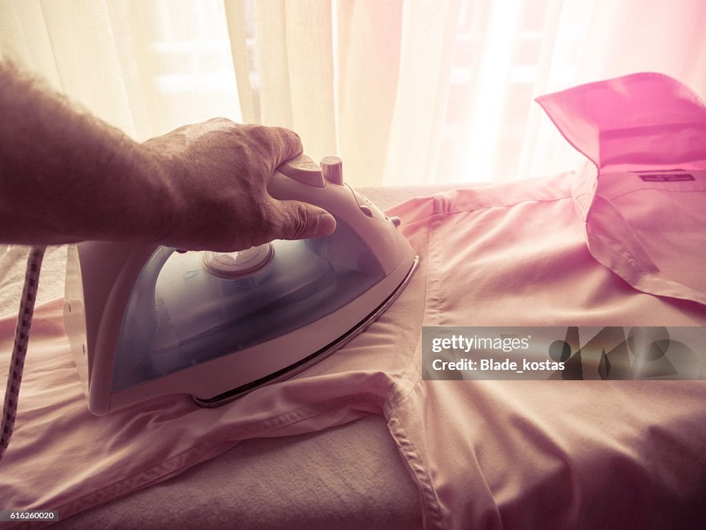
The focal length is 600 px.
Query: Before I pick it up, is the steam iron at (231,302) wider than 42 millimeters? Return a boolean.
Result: True
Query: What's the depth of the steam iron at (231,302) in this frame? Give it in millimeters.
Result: Around 435 millimeters
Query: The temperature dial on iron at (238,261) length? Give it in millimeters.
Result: Around 53 millimeters
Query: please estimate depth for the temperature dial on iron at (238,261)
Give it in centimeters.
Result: Around 44.8 centimeters
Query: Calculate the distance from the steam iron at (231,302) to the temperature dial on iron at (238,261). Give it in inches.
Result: Around 1.3 inches
